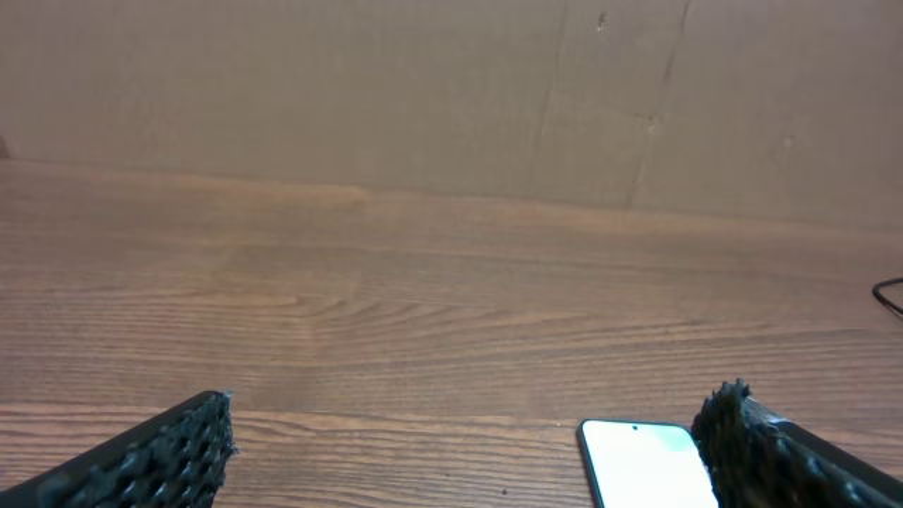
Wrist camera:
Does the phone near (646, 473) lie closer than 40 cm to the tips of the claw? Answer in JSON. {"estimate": true}
